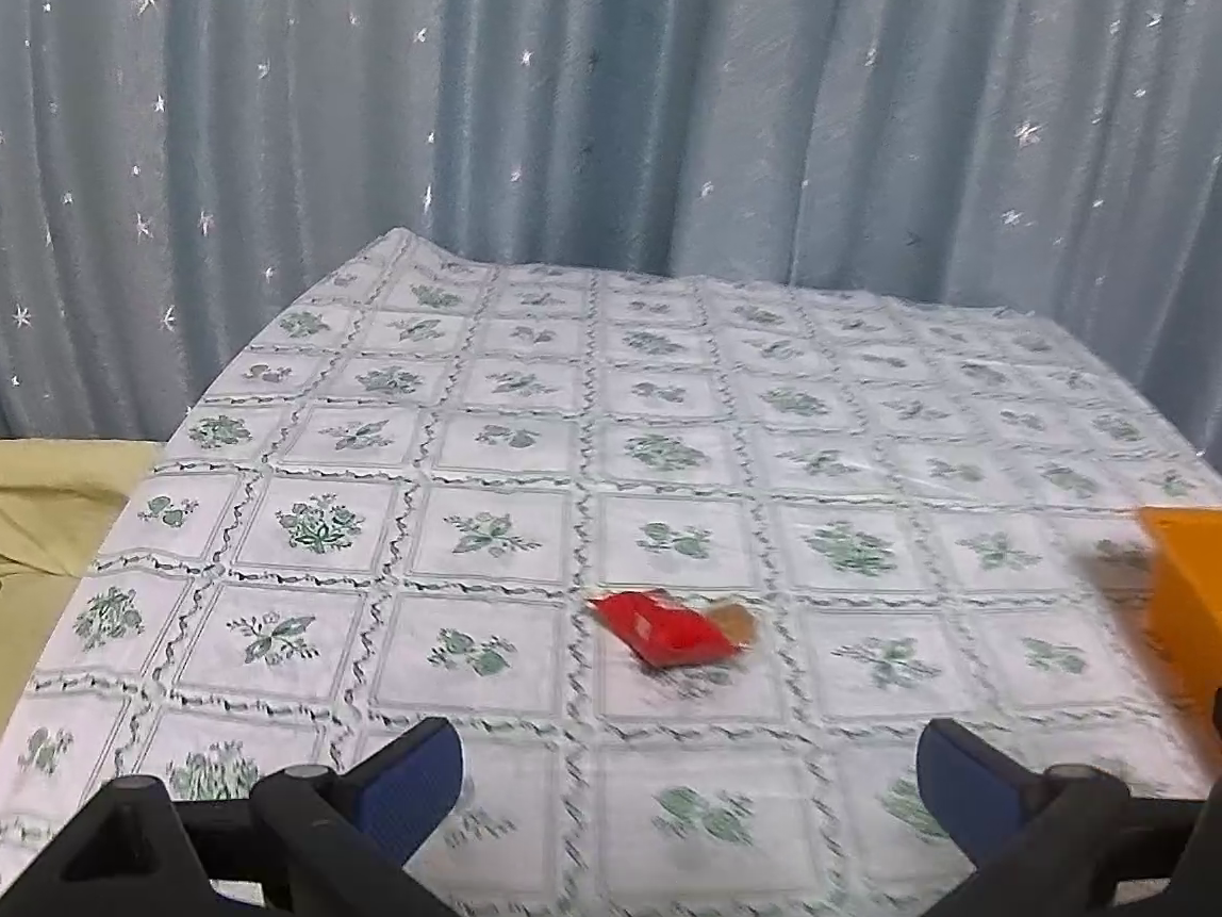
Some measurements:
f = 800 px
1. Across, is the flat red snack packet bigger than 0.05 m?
No.
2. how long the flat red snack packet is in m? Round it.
0.07 m.
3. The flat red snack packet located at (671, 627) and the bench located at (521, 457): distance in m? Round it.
0.18 m.
